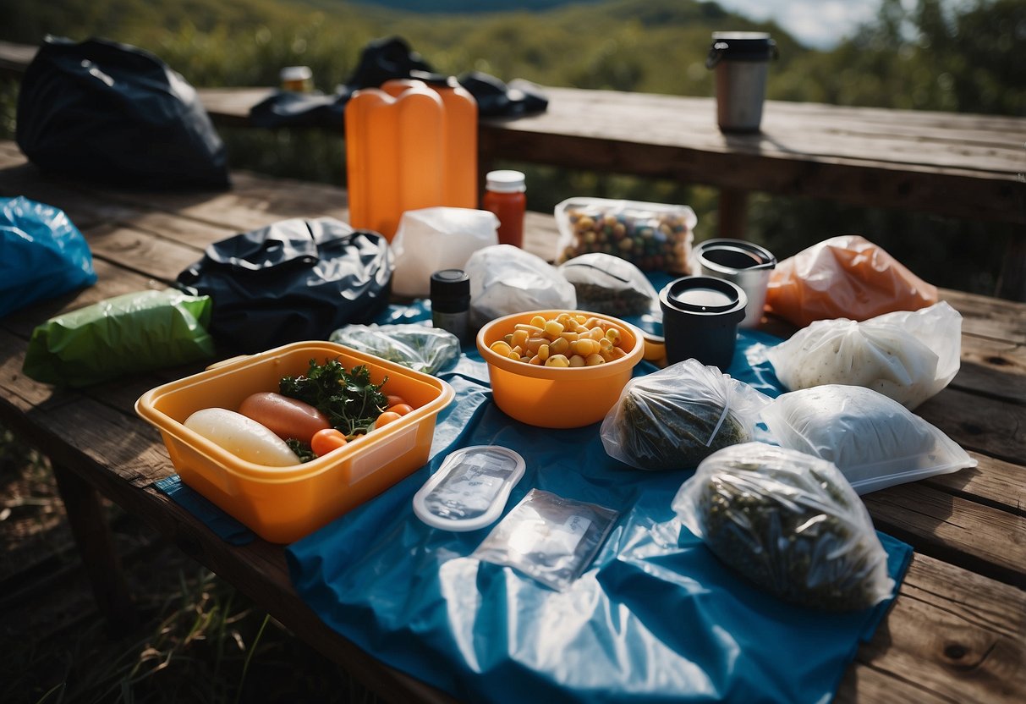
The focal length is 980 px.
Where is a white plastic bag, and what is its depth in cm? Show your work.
Position in the image: (787, 526)
Endpoints: (697, 471), (891, 590)
Apparent span = √((891 - 697)² + (590 - 471)²) = 228 px
Real span ≈ 15.8 cm
Depth = focal length × real span / apparent span = 980 × 15.8 / 228 = 67.9 cm
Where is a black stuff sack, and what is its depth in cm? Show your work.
Position in the image: (116, 119)
Endpoints: (22, 82), (225, 160)
Apparent span = √((225 - 22)² + (160 - 82)²) = 217 px
Real span ≈ 32.5 cm
Depth = focal length × real span / apparent span = 980 × 32.5 / 217 = 146.8 cm
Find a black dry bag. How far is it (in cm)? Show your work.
Position in the image: (290, 281)
Endpoints: (179, 288), (393, 265)
Apparent span = √((393 - 179)² + (288 - 265)²) = 215 px
Real span ≈ 22.3 cm
Depth = focal length × real span / apparent span = 980 × 22.3 / 215 = 101.6 cm
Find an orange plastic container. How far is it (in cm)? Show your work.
Position in the image: (311, 479)
Endpoints: (167, 442), (431, 437)
Apparent span = √((431 - 167)² + (442 - 437)²) = 264 px
Real span ≈ 20.3 cm
Depth = focal length × real span / apparent span = 980 × 20.3 / 264 = 75.4 cm
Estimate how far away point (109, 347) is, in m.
0.92
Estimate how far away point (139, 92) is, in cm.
141.4
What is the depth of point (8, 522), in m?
1.36
